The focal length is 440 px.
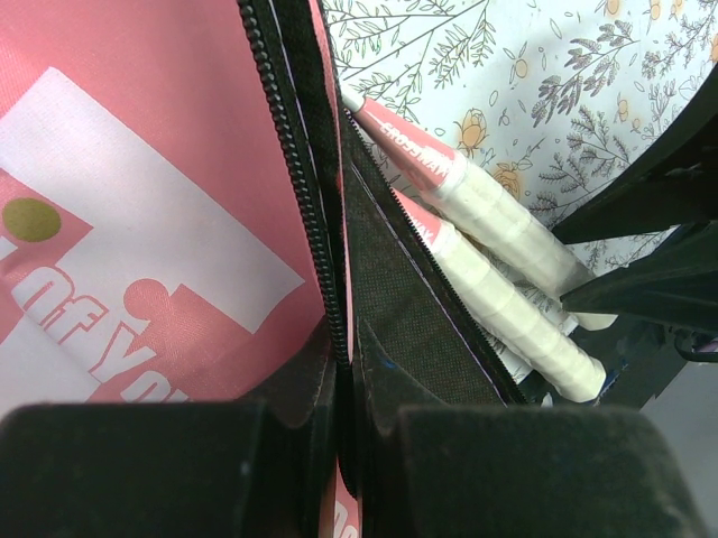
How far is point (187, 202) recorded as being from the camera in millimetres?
151

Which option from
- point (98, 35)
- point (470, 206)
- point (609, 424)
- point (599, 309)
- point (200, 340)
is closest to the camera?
point (609, 424)

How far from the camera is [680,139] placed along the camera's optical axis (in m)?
0.192

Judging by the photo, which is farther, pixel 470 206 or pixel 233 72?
pixel 470 206

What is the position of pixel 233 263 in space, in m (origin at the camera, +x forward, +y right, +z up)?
(0.160, -0.042, 0.003)

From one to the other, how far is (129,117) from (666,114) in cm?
34.3

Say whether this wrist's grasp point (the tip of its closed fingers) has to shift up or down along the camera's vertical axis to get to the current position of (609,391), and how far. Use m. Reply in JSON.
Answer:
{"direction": "down", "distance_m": 0.071}

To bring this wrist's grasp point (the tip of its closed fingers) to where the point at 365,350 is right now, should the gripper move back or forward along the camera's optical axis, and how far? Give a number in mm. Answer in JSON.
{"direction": "back", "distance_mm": 37}

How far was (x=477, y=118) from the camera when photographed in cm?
21.7

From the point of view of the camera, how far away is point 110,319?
0.148 m

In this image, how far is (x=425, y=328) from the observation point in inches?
7.40

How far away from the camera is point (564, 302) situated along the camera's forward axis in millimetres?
229

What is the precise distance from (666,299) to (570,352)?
0.185ft

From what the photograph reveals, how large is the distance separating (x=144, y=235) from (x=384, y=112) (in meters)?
0.095

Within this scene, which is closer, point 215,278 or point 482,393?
point 215,278

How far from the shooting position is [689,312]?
0.208m

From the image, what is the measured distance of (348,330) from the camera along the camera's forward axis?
11.1cm

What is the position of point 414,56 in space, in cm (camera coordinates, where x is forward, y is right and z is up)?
(19.2, 2.8, 9.5)

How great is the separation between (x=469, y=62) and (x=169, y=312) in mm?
175

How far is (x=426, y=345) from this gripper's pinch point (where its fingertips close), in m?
0.053

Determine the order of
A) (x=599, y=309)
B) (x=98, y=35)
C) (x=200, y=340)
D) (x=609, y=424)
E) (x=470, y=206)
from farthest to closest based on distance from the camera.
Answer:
(x=599, y=309)
(x=470, y=206)
(x=200, y=340)
(x=98, y=35)
(x=609, y=424)

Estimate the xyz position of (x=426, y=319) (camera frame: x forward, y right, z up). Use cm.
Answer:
(18.8, 3.3, -2.0)

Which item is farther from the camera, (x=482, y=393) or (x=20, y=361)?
(x=482, y=393)

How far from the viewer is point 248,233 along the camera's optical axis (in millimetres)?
160

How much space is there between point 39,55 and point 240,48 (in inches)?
2.28

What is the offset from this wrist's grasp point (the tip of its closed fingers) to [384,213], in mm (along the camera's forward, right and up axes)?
(26, 15, 42)

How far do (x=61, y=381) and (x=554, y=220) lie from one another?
256mm
